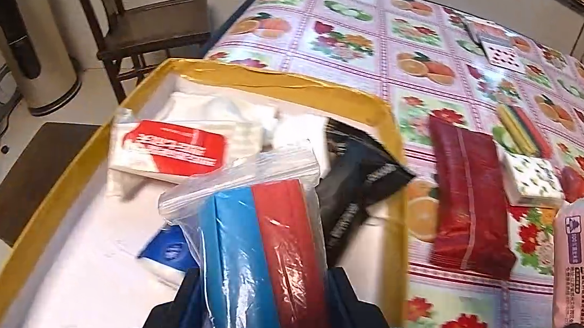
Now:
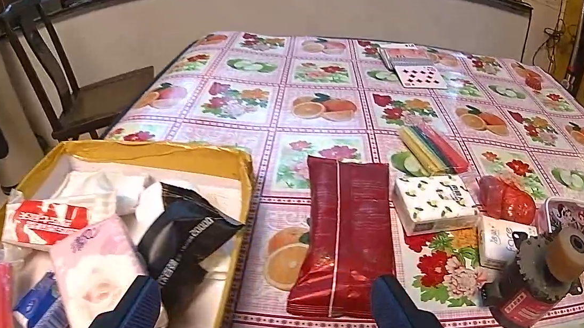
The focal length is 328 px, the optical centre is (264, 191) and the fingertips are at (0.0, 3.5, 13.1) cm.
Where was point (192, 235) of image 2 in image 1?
[369, 179]
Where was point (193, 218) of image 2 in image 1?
[374, 162]
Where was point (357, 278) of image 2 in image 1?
[489, 237]
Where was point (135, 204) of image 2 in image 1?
[271, 136]
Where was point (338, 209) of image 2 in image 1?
[467, 171]
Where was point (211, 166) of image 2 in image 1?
[345, 108]
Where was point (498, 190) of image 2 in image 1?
[577, 181]
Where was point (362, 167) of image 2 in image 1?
[475, 135]
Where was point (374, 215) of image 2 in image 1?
[491, 181]
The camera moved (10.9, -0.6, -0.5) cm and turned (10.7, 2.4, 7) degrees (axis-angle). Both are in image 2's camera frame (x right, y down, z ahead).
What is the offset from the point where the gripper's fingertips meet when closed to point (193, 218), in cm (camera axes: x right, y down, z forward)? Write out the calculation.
Match in image 1: (374, 162)
Lens distortion: small
With the camera's turn undone = (374, 162) rotated by (-10.7, -2.4, -7) degrees = (358, 211)
Parallax in x = 358 - 193 = 165 px
Pixels from centre = 358 - 264 = 94 px
Depth = (focal length * move right - pixels from centre * move ahead) / parallax = (328 * 10.9 - 94 * (-0.5)) / 165 = (3575.2 - (-47)) / 165 = 3622.2 / 165 = 22.0 cm
Right of the camera = (x - centre x) * depth / focal length = (193 - 264) * 22.0 / 328 = -4.8 cm
Down from the camera = (y - centre y) * depth / focal length = (218 - 191) * 22.0 / 328 = 1.8 cm
From the fingertips = (right, down, depth) - fingertips = (-4.8, 1.8, 22.0) - (0.0, 3.5, 13.1) = (-4.8, -1.7, 8.9) cm
Between the fingers? no
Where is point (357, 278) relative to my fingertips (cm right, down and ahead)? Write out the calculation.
Match in image 1: (489, 237)
Lens distortion: too large to triangulate
Depth: about 21.7 cm
Right of the camera: about 6.5 cm
Down from the camera: about 6.1 cm
From the fingertips = (right, down, depth) - fingertips = (6.5, 6.1, 21.7) - (0.0, 3.5, 13.1) = (6.5, 2.6, 8.6) cm
Between the fingers? no
